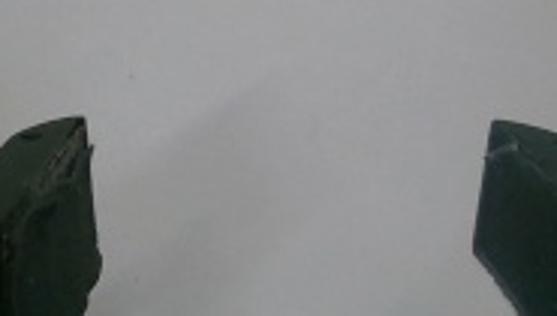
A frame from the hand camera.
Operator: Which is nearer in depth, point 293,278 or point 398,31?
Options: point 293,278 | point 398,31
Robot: point 293,278
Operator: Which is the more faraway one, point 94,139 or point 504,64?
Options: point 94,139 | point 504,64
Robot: point 504,64
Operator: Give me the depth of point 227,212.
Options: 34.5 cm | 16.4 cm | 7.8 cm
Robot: 16.4 cm
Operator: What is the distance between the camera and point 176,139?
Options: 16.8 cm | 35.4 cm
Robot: 16.8 cm
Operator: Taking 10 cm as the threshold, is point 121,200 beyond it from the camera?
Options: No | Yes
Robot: Yes
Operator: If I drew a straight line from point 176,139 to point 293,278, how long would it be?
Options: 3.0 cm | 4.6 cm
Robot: 4.6 cm
